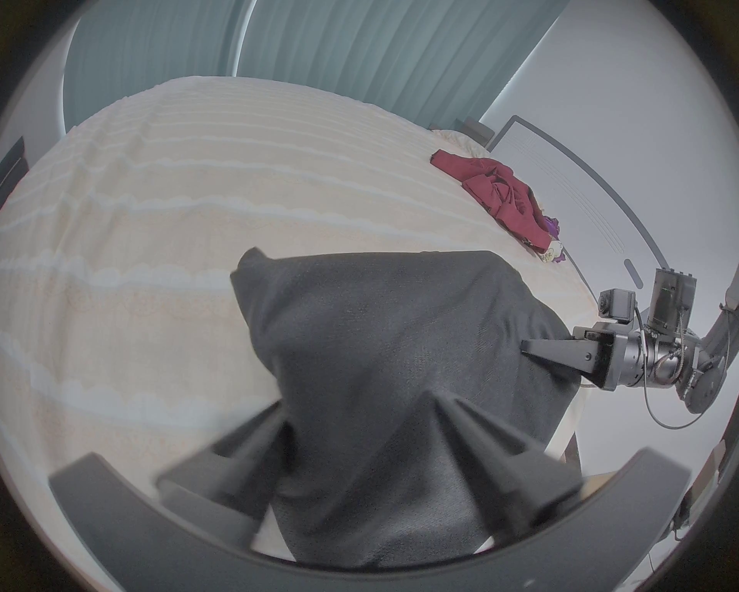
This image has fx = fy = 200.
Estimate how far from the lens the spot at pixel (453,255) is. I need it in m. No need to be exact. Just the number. 0.20
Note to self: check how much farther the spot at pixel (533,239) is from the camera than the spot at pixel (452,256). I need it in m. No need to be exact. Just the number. 0.17
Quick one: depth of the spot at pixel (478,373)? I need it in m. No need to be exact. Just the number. 0.14
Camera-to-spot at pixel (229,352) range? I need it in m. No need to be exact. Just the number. 0.09
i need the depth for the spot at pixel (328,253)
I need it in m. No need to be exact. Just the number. 0.15
